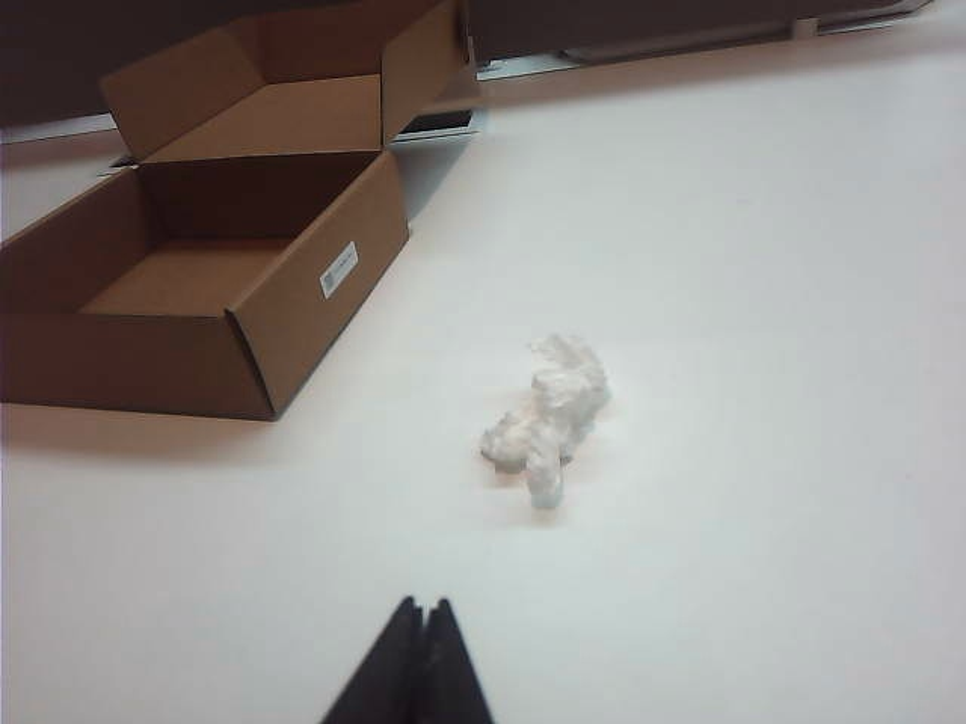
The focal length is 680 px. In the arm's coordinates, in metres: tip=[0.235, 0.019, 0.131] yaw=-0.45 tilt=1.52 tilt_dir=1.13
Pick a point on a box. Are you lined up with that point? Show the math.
Box: at (192, 285)
Spot straight below the gripper: below the picture
Gap right in the picture ≈ -0.209 m
Gap up in the picture ≈ 0.337 m
Picture right, in the arm's axes = (cos(yaw), sin(yaw)) = (cos(-0.45), sin(-0.45)) = (0.900, -0.435)
Picture up, in the arm's axes = (-sin(yaw), cos(yaw)) = (0.435, 0.900)
Move = gap right × picture right + gap up × picture up = -0.209 × (0.900, -0.435) + 0.337 × (0.435, 0.900) = (-0.042, 0.394) m
Target = tip + move = (0.235, 0.019) + (-0.042, 0.394) = (0.193, 0.413) m
Length of the move = √((-0.042)² + 0.394²) = 0.396 m
Lined up (within 0.02 m)? 0.396 ≥ 0.02, so no
